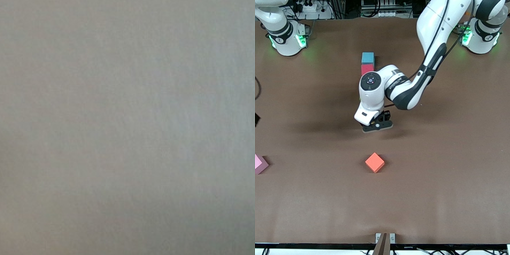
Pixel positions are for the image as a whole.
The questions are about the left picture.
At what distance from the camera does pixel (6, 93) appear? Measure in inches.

6.7 in.

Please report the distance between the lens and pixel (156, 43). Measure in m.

Roughly 0.182 m.

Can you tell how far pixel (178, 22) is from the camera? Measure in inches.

7.2 in from the camera.

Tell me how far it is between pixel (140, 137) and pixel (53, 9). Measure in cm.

Roughly 6.0 cm.

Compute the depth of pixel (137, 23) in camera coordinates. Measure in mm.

180 mm or so.

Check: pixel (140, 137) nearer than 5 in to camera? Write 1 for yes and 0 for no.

0

